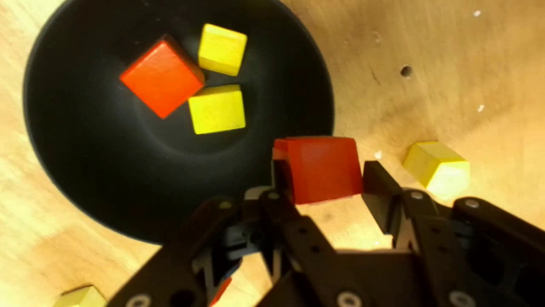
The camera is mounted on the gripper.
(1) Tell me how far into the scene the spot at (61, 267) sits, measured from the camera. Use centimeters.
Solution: ~29.2 centimeters
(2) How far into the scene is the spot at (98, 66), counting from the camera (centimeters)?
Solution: ~20.0 centimeters
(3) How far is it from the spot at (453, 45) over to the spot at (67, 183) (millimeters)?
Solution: ~291 millimeters
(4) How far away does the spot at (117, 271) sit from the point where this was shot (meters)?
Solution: ~0.303 meters
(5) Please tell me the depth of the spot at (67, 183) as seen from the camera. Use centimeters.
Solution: ~18.0 centimeters
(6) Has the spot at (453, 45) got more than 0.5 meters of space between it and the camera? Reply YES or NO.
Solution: NO
